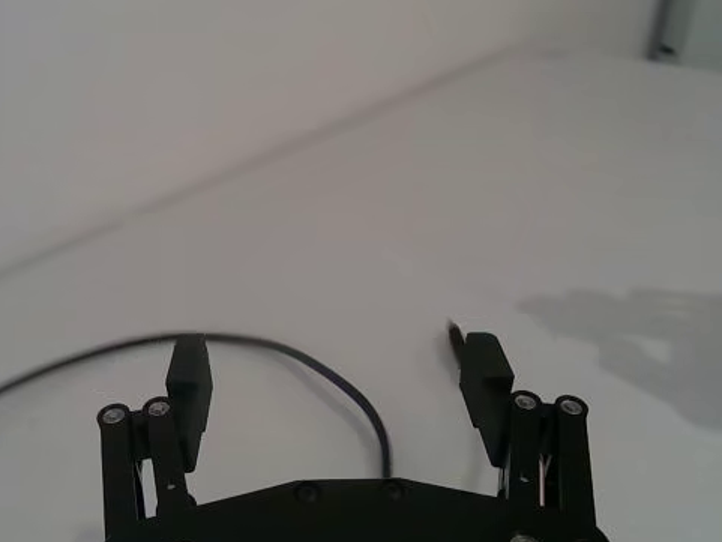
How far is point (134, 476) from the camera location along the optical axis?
0.407ft

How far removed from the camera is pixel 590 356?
1.002 feet

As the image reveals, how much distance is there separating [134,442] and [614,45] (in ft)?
3.364

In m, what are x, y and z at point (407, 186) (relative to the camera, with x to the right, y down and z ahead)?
(0.035, -0.065, 0.469)

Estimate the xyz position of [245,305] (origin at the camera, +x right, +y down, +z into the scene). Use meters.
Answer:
(-0.067, 0.020, 0.335)

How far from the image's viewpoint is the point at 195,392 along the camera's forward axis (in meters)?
0.149

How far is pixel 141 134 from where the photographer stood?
42.8cm

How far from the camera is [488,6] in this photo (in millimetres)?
683

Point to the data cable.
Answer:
(261, 343)

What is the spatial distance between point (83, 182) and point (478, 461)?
0.325 metres

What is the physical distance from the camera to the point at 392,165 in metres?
0.503

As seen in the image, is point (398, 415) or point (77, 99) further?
point (77, 99)

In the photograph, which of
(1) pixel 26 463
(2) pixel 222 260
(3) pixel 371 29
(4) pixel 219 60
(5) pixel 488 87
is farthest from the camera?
(5) pixel 488 87

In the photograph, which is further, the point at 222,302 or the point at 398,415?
the point at 222,302

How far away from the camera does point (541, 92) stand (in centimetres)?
66.5

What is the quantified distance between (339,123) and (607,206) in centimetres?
25.8

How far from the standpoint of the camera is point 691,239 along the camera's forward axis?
39.5 centimetres

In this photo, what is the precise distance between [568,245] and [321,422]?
0.713 feet
